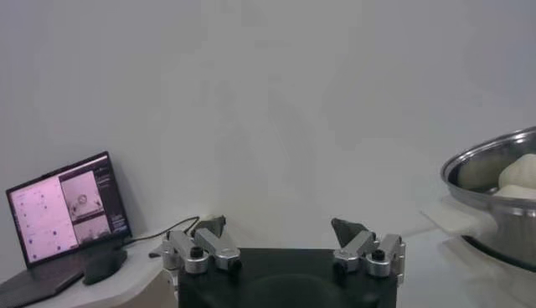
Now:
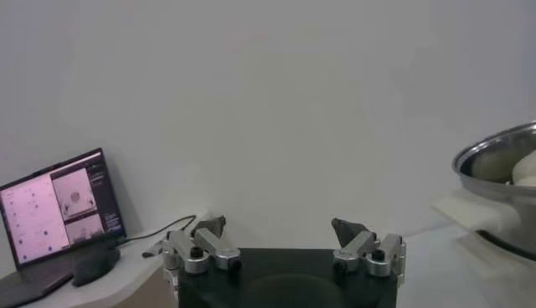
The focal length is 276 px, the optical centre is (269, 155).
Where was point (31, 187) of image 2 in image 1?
[40, 188]
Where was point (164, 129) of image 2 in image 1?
[168, 133]
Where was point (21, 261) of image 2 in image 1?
[31, 260]
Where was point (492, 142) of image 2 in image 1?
[479, 151]
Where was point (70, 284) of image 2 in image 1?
[81, 282]
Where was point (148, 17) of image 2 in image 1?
[152, 25]
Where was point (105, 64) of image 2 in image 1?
[110, 70]
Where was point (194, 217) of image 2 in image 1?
[198, 217]
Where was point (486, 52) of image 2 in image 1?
[479, 60]
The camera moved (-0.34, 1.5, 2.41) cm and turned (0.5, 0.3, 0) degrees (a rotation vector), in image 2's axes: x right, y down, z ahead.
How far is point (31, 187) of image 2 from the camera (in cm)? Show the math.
Match in image 1: (40, 188)
Lens distortion: small
Without the rotation = (40, 188) rotated by (-0.5, -0.3, 0) degrees = (37, 191)
Parallax in x = 37 − 31 = 6 px, too small to triangulate
Depth by eye ≈ 77.7 cm
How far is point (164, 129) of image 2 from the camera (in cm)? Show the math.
Match in image 1: (168, 133)
Lens distortion: small
Without the rotation = (168, 133) rotated by (-0.5, -0.3, 0) degrees = (166, 135)
Parallax in y = 135 − 129 = 6 px, too small to triangulate
Depth by eye ≈ 72.2 cm
